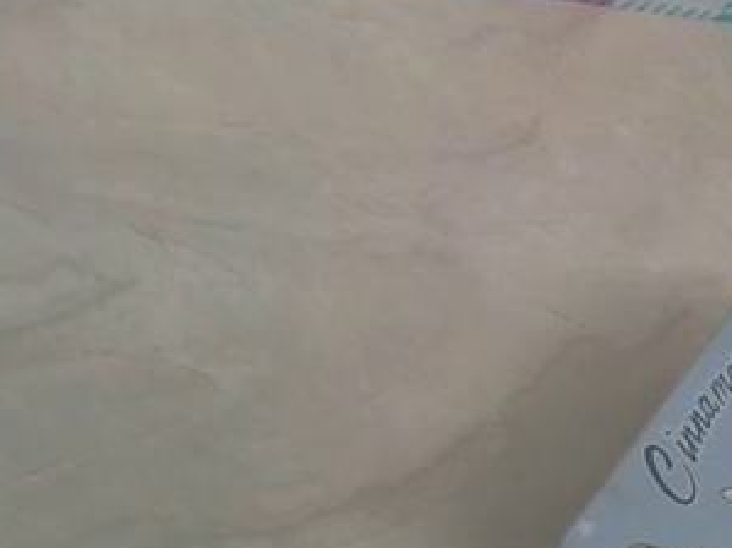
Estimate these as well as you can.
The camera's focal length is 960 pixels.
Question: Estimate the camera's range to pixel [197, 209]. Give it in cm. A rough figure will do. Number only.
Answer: 44

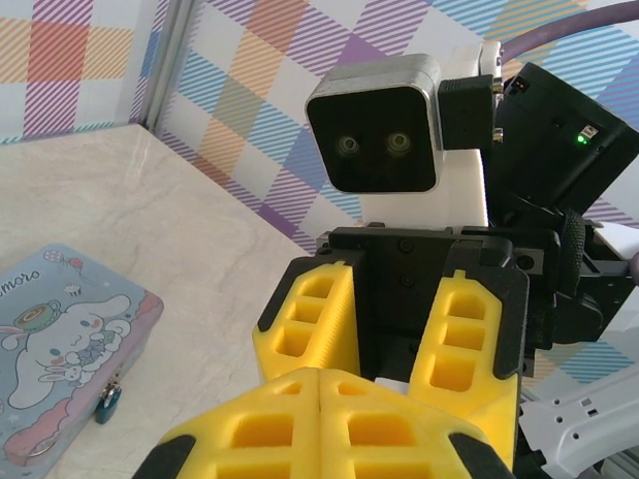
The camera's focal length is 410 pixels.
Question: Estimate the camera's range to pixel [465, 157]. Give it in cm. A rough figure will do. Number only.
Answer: 14

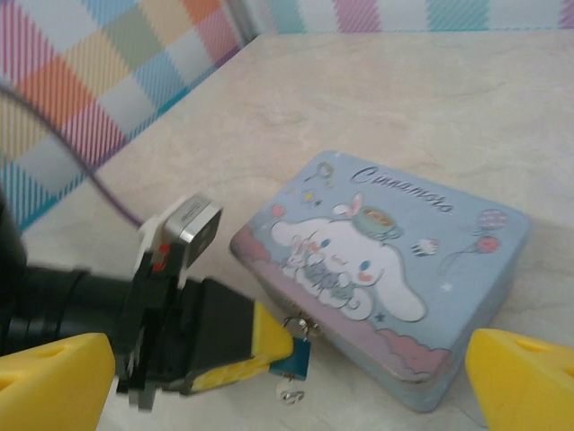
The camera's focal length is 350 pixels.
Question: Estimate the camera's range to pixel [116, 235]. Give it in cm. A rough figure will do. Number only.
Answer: 47

